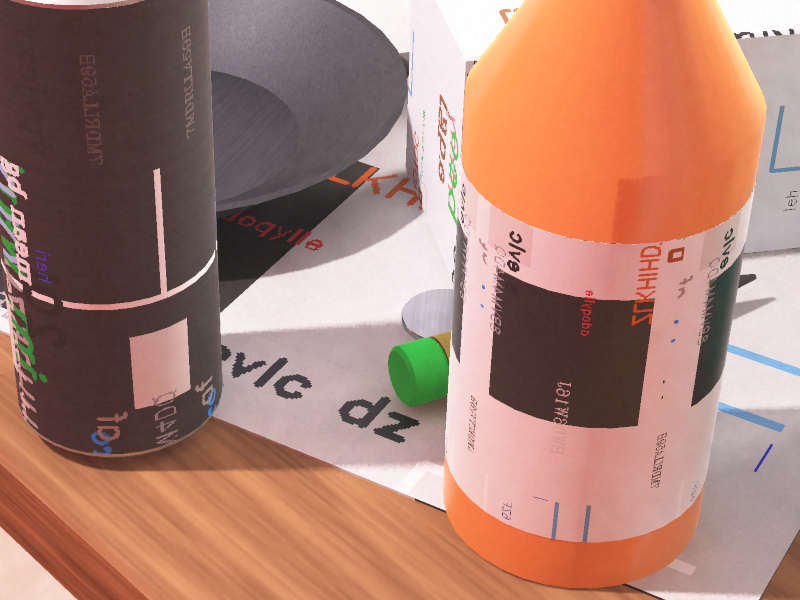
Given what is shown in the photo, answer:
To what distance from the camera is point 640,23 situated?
1.197 feet

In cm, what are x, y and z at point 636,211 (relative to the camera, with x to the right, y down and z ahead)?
(4.8, -1.8, 37.3)

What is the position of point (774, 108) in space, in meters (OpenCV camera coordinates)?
(0.106, -0.054, 0.521)

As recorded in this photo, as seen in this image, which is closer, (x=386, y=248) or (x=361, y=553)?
(x=361, y=553)

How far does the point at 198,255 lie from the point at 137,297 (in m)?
0.019

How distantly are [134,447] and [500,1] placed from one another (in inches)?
6.39

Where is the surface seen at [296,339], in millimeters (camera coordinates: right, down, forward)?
(-29, 11, 511)

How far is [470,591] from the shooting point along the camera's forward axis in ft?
1.430

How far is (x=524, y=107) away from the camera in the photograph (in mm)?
375

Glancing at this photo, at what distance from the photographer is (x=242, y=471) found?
46.8 cm

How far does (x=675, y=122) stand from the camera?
1.209 ft

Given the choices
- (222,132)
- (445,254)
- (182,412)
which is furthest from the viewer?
(222,132)

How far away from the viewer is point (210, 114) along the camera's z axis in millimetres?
433

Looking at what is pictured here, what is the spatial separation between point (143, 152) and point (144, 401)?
71 mm

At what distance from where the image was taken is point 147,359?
1.470 feet

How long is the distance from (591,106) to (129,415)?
0.502 ft

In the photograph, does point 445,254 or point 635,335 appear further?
point 445,254

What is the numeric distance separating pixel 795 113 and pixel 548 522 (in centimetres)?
16.2

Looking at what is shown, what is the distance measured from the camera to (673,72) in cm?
36.7

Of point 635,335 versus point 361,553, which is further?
point 361,553

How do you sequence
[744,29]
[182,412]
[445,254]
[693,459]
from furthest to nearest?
[445,254], [744,29], [182,412], [693,459]

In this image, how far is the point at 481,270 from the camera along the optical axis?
40.1cm

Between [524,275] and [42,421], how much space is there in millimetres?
143
